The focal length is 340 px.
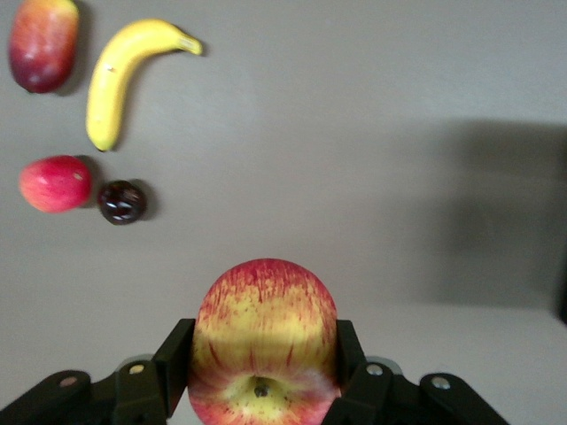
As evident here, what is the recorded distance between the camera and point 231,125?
0.45m

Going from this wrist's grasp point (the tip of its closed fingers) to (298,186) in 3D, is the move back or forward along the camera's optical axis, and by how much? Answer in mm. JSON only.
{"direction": "forward", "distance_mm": 306}

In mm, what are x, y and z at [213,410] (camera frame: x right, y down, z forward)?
(-27, 74, 129)

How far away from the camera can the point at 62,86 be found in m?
0.45

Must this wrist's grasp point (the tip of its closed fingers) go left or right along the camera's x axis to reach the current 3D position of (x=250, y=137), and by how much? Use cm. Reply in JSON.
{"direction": "left", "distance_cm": 3.8}

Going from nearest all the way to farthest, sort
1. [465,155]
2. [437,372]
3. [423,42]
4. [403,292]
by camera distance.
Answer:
[423,42] → [465,155] → [403,292] → [437,372]

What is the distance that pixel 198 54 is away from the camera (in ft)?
1.38

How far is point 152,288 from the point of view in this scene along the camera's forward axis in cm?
52.3

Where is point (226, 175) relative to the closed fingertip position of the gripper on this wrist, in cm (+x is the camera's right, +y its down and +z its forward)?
(-7.2, -11.8, 30.7)

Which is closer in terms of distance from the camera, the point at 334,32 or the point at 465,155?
the point at 334,32

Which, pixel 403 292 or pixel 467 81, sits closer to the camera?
pixel 467 81

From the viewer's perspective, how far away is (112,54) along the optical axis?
401 millimetres

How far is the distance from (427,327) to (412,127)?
0.30m

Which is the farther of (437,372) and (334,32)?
(437,372)

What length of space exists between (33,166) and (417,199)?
1.626ft

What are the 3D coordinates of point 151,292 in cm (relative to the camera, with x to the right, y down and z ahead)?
(-20.6, 11.7, 52.5)

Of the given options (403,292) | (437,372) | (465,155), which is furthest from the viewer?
(437,372)

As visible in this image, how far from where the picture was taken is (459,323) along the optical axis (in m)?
0.51

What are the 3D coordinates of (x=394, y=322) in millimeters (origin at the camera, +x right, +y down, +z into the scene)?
(163, 161, 516)

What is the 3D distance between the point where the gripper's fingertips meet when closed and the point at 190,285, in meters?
0.38

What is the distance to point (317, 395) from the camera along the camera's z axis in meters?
0.13

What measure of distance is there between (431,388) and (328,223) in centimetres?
38.1

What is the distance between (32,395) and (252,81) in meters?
0.41

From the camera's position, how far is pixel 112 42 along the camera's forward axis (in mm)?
400

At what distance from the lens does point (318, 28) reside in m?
0.42

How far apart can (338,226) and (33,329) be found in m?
0.52

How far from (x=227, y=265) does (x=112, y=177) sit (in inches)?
8.05
